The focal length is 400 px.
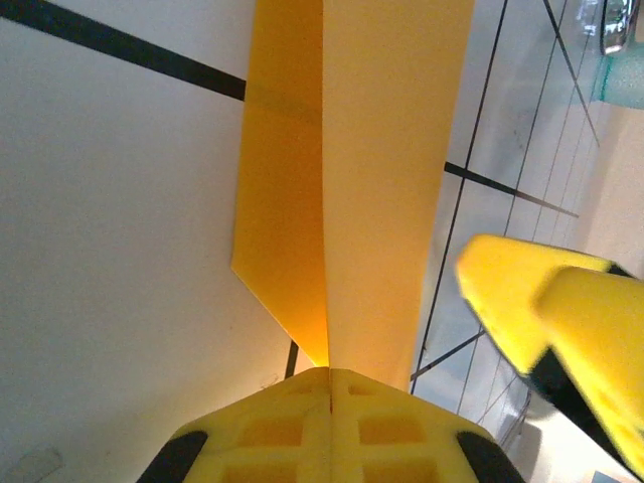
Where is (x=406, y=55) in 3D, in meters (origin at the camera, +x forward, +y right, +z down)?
(0.120, 0.026, -0.057)

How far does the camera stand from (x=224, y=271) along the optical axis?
8.7cm

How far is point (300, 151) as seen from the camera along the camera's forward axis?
94mm

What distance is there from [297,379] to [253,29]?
71 mm

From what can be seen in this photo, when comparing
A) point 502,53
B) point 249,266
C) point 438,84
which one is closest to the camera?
point 249,266

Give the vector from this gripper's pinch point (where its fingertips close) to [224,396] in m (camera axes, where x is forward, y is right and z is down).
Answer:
(0.003, -0.025, 0.003)

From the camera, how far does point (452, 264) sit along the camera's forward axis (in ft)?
0.653

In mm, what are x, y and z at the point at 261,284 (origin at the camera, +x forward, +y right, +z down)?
(95, -14, 10)

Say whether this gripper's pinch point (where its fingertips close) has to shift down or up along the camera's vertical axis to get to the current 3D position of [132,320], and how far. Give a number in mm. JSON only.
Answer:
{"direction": "up", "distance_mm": 20}

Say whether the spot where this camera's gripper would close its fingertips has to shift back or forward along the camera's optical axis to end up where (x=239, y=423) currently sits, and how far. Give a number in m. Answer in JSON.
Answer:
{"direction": "back", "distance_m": 0.026}

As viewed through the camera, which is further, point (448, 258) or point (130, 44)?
point (448, 258)

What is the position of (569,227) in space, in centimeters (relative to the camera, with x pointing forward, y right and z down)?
(50.8, 32.0, -2.1)

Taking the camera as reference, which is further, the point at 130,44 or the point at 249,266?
the point at 249,266

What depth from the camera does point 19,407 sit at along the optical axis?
62 millimetres

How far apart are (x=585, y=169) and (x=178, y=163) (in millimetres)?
563

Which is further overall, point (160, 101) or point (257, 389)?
point (257, 389)

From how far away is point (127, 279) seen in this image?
70 mm

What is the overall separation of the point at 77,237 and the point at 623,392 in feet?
0.376

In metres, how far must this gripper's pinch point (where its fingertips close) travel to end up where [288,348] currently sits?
0.021

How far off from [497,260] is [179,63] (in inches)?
5.27

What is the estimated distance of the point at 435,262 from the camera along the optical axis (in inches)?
7.11

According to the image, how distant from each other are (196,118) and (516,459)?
82.3cm

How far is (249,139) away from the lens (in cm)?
8.3

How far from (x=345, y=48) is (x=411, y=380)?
0.510 feet

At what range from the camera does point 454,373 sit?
25.3 cm

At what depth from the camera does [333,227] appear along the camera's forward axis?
111 millimetres

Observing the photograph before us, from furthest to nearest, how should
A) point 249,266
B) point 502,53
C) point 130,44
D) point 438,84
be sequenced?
point 502,53, point 438,84, point 249,266, point 130,44
